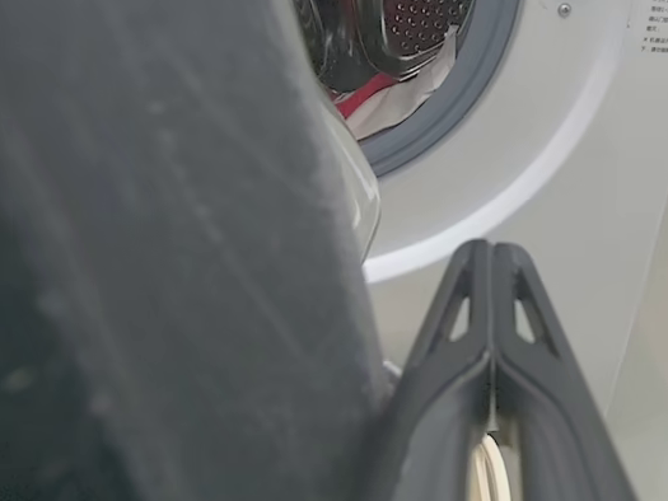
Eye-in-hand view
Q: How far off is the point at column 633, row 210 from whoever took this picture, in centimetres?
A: 44.7 centimetres
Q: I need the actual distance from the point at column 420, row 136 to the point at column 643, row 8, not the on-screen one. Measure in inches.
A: 6.9 inches
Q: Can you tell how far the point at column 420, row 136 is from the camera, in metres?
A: 0.441 metres
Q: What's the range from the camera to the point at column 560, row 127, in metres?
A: 0.421 metres
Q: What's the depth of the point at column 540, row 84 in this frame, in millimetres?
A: 408 millimetres
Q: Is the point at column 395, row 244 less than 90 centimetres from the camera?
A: yes
